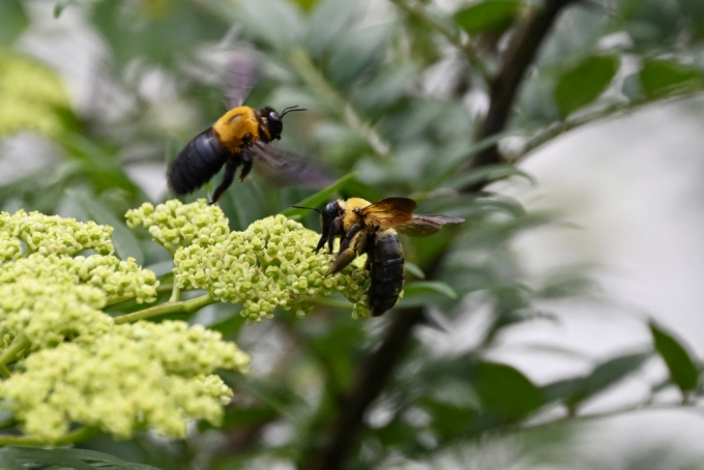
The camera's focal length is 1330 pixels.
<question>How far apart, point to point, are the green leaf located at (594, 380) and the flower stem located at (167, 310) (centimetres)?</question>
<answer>Around 11.3 cm.</answer>
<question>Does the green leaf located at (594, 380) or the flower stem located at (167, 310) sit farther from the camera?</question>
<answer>The green leaf.</answer>
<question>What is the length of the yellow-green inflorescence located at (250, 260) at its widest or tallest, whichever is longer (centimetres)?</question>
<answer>Around 4.1 cm.</answer>
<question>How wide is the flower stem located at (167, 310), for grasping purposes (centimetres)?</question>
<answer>Around 0.2 cm.</answer>
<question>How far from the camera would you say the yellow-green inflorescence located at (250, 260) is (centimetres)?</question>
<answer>Around 21.4 cm.</answer>
